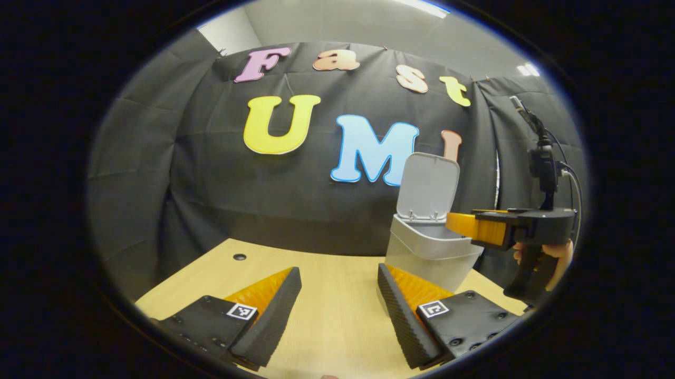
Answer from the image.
Q: I'd like to know which is nearer the camera: point (436, 143) or point (336, 321).
A: Point (336, 321).
Q: Point (426, 267) is how far from the camera, in inches?
A: 10.8 in.
Q: What is the direct line distance between point (384, 235) and point (423, 118), in inches?
A: 27.3 in.
Q: Estimate the distance between the camera and point (423, 118). I need it in inches.
A: 27.2 in.
Q: what depth is point (333, 88) at
I need it in inches.
A: 25.8 in.
Q: How far off is point (375, 122) from whoever took this picture, in inches?
A: 26.7 in.
